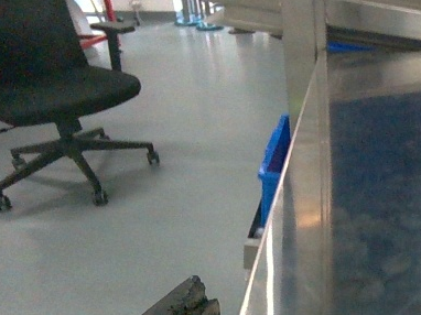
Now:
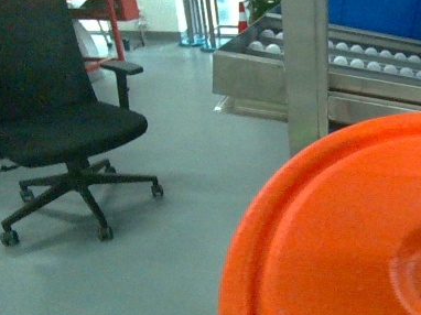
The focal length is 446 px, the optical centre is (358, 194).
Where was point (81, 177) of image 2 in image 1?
[73, 142]
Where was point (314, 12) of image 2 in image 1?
out of view
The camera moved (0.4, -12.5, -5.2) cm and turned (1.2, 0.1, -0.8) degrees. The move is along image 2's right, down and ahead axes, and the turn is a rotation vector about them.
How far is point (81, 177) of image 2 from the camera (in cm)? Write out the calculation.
In image 1: (73, 142)
Lens distortion: small
Without the rotation = (73, 142) rotated by (-1.2, -0.1, 0.8) degrees = (73, 147)
Shift in y = 147 - 177 = -30 px
Pixels from centre = 147 - 194 = -47 px
Depth = (focal length * move down - pixels from centre * move ahead) / shift = (446 * (-12.5) - (-47) * (-5.2)) / (-30) = (-5575 - 244.4) / (-30) = -5819.4 / (-30) = 194.0 cm
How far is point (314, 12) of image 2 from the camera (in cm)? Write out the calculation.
In image 1: out of view, so can't triangulate
Depth by eye ≈ 65.2 cm
